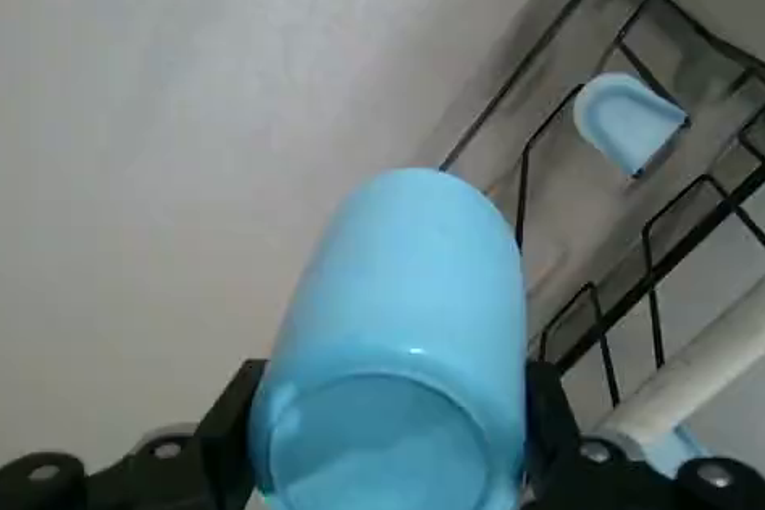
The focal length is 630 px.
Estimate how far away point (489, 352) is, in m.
0.123
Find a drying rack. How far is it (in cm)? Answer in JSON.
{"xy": [752, 158], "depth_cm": 31.4}
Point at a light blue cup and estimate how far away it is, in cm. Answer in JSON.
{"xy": [388, 415], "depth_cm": 11.5}
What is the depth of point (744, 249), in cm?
33.3
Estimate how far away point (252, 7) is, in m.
0.307
